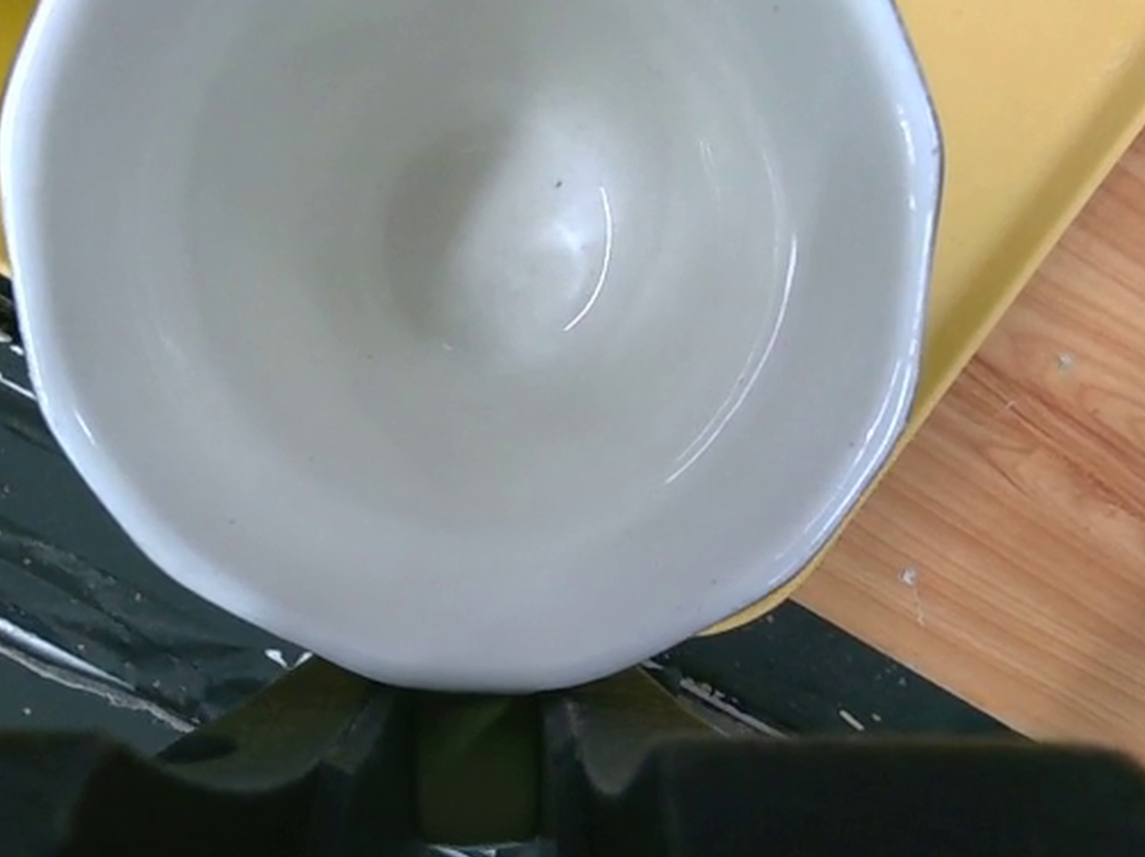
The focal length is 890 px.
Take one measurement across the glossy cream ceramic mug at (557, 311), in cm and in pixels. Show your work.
Real span ~ 8.3 cm
Edges: (21, 311), (922, 311)
Span in the image = 922 - 21 = 901 px
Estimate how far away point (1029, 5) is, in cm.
17.3
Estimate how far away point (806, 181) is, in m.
0.089
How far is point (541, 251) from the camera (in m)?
0.114
